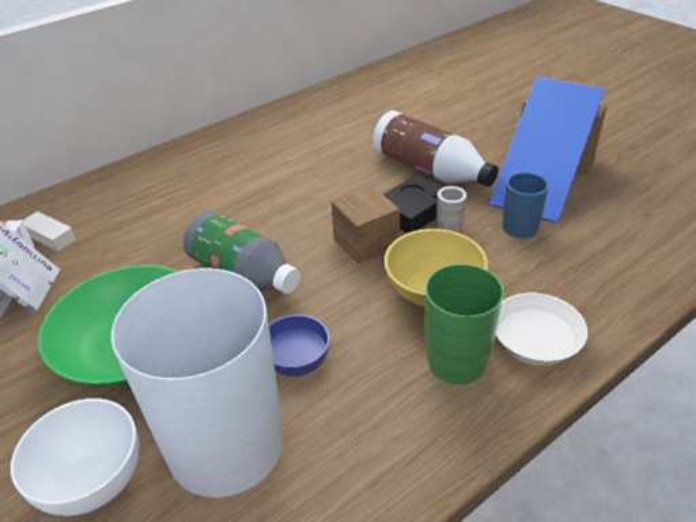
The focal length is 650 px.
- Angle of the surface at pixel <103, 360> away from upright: 89°
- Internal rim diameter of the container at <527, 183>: 0.04 m
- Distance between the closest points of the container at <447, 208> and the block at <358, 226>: 0.06 m
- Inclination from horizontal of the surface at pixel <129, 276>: 57°
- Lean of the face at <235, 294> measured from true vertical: 1°
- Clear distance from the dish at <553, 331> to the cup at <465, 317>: 0.01 m
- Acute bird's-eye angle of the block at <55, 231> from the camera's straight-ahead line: 55°
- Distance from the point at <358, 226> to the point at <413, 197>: 0.13 m
